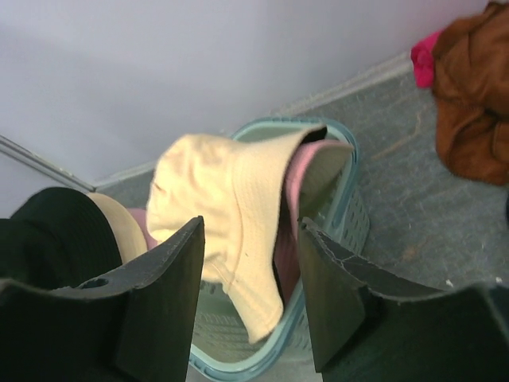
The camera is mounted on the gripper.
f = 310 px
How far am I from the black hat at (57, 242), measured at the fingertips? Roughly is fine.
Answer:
356 millimeters
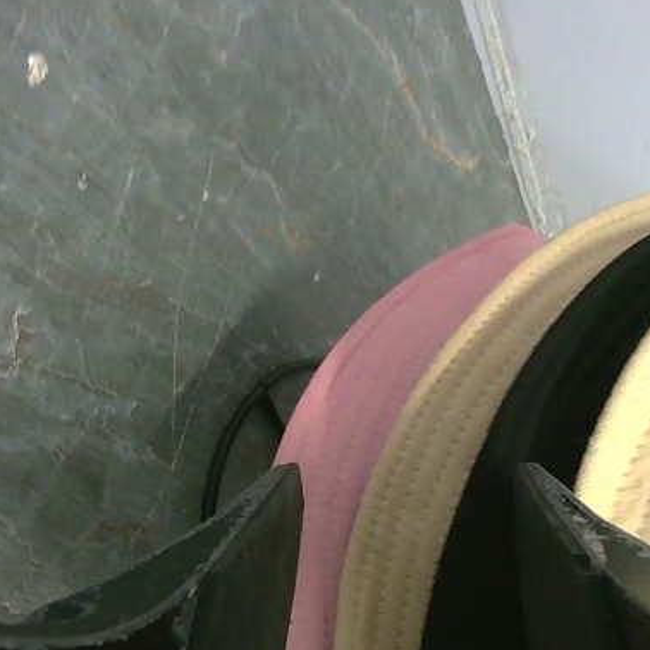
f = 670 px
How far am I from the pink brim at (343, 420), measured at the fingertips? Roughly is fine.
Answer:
44 millimeters
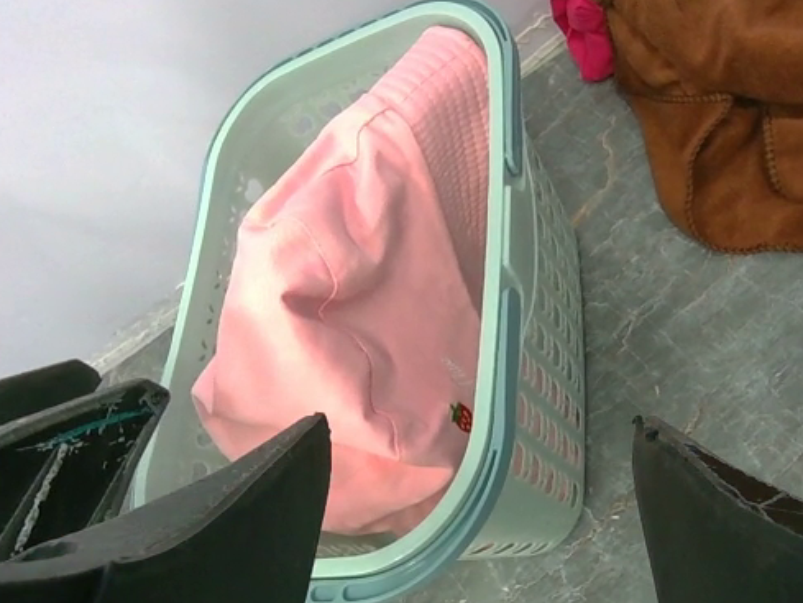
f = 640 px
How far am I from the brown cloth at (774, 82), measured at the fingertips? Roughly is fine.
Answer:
322 millimeters
